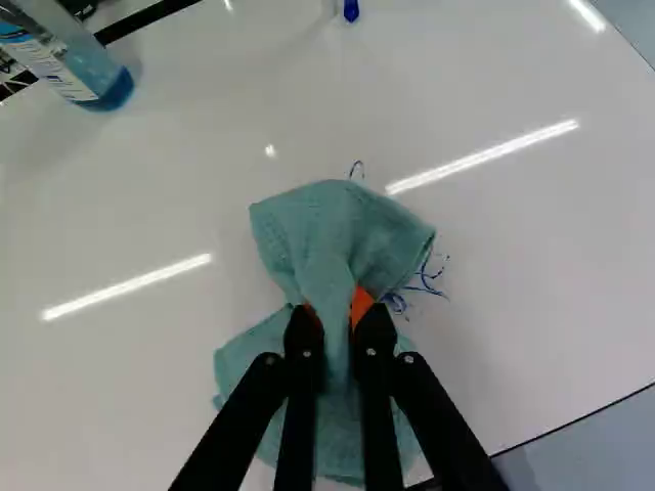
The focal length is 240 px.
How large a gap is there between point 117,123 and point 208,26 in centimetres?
17.3

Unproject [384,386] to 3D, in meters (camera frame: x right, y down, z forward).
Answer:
(0.021, 0.059, 0.109)

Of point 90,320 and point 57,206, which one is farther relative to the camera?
point 57,206

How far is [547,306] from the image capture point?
196mm

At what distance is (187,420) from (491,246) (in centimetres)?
30.2

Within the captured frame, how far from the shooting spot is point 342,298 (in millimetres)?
125

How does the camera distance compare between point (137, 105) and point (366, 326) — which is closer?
point (366, 326)

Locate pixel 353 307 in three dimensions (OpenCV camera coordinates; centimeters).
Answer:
(0.9, 2.8, 12.8)

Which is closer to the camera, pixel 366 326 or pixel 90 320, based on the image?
pixel 366 326

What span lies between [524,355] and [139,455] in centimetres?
33.1

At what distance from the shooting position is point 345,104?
0.26 meters

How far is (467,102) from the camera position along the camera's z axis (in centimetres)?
24.6

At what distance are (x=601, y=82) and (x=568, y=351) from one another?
270mm

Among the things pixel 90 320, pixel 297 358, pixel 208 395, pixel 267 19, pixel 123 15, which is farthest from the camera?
pixel 123 15

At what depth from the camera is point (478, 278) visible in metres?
0.21

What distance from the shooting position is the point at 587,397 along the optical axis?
7.03 inches

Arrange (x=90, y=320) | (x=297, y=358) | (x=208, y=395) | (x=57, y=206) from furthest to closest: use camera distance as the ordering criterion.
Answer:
(x=57, y=206) → (x=90, y=320) → (x=208, y=395) → (x=297, y=358)

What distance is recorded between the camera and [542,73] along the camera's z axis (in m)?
0.24

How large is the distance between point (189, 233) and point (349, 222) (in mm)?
186

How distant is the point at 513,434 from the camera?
0.18 metres

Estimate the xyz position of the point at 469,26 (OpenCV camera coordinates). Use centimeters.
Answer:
(14.9, -25.6, 26.8)

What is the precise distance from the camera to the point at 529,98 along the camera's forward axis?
0.24 metres

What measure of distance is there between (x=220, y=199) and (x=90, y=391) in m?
0.22
